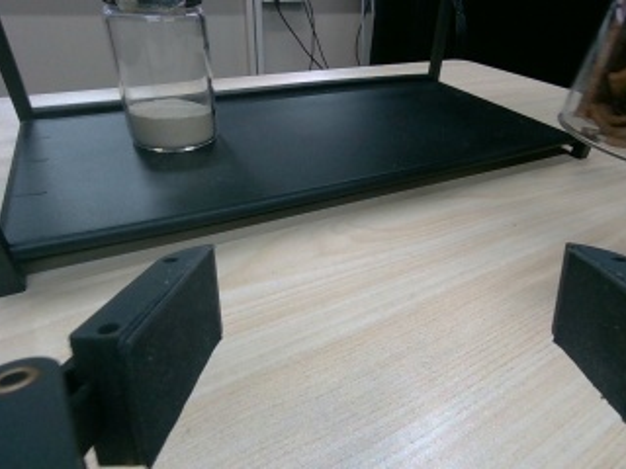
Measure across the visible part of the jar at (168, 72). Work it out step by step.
Real span ~ 5.3 cm
Endpoints: (120, 79), (209, 68)
Span in pixels = sqrt((209 - 120)**2 + (79 - 68)**2) = 90 px
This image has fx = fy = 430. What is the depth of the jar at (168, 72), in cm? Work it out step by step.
Distance from the camera = focal length * real span / span in pixels = 430 * 5.3 / 90 = 25.3 cm
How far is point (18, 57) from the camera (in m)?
1.26
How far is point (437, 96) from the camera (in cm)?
43.0
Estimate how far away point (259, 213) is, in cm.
22.9
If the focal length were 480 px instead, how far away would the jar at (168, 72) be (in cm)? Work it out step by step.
Distance from the camera = focal length * real span / span in pixels = 480 * 5.3 / 90 = 28.3 cm
